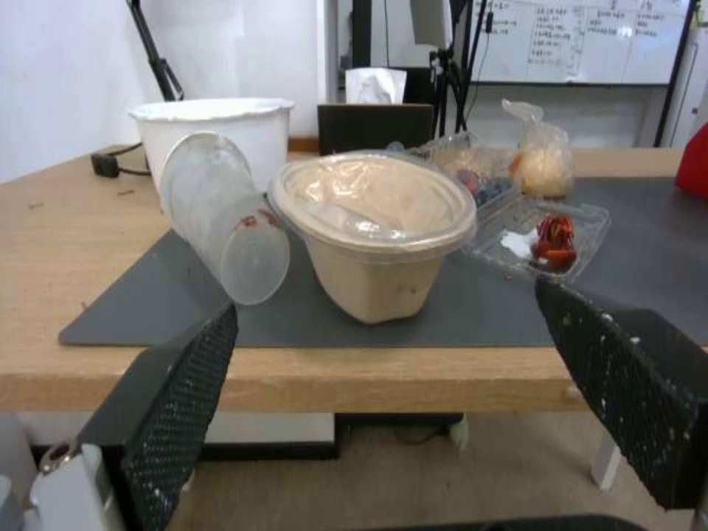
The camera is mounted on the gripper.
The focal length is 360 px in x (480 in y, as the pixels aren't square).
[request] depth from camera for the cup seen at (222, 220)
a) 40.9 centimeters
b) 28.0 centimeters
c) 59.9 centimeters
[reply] b
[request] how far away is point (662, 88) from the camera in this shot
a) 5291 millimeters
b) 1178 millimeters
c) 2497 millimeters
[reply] c
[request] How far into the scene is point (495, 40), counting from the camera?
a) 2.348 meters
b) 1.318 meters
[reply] a
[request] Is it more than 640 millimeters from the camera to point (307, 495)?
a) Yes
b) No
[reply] a
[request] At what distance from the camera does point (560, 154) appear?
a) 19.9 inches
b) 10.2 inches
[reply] a
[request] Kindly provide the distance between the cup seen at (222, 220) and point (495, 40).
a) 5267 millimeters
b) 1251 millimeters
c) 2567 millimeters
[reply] c
